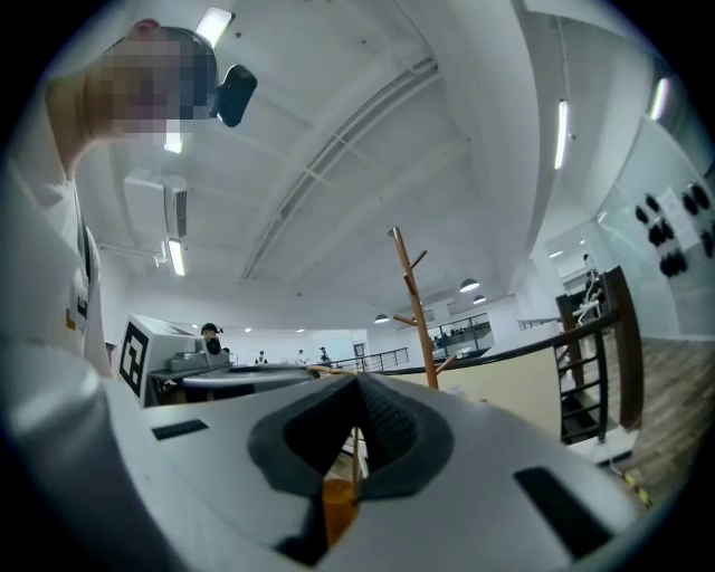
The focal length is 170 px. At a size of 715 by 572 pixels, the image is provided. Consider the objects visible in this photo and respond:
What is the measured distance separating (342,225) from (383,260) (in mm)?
1886

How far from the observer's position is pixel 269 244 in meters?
3.090

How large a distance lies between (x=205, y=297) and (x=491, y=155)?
6241mm

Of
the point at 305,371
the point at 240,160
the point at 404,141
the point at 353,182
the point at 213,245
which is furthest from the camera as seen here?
the point at 213,245

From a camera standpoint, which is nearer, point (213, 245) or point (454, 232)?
point (213, 245)

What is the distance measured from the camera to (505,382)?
0.848m

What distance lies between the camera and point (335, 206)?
2.873 meters

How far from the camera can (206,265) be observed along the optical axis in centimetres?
328.1

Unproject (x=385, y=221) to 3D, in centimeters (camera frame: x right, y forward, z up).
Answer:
(56.4, 337.3, 138.0)

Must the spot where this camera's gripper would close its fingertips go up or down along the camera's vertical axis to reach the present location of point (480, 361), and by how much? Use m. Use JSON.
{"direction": "down", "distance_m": 0.482}

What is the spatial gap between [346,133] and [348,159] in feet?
1.681

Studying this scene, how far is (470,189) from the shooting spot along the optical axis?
8.854ft

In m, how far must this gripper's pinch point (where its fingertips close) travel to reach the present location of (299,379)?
0.045

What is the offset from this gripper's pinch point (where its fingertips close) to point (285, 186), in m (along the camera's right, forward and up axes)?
(-1.010, 1.908, 1.457)

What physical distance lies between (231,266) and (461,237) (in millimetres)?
6149

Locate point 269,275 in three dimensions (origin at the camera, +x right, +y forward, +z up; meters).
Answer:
(-2.582, 4.534, 0.351)

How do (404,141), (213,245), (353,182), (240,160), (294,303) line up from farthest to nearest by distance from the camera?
(294,303)
(213,245)
(353,182)
(404,141)
(240,160)

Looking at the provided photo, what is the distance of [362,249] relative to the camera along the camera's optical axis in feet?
13.667

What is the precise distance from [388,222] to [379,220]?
223 millimetres

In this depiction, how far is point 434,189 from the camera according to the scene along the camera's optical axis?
2.696m

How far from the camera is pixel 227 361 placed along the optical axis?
6.11 inches

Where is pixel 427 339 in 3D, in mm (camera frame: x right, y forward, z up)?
(237, 548, -179)

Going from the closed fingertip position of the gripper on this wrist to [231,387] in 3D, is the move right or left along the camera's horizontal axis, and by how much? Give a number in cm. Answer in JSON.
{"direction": "left", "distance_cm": 9.1}

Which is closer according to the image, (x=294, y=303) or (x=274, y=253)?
(x=274, y=253)

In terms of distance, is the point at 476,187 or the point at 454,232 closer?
the point at 476,187

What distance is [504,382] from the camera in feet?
2.795

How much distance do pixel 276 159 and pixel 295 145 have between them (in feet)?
1.042
